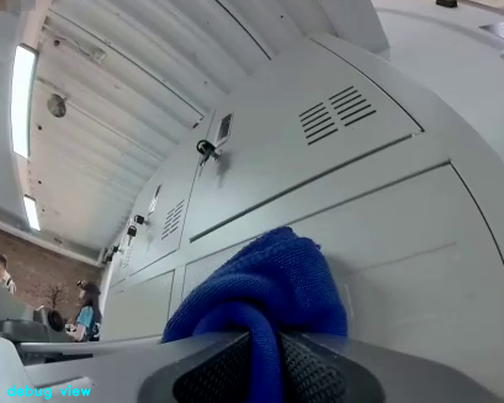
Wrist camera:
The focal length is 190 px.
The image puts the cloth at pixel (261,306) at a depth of 9 centimetres.
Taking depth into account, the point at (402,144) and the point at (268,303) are 14 centimetres apart.
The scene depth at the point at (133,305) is 29 centimetres.
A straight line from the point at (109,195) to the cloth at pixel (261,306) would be 295 centimetres long.
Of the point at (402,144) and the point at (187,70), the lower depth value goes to the point at (402,144).
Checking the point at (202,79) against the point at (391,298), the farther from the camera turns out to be the point at (202,79).
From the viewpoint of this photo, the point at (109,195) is 228 centimetres away.
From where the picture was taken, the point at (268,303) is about 9 centimetres away.
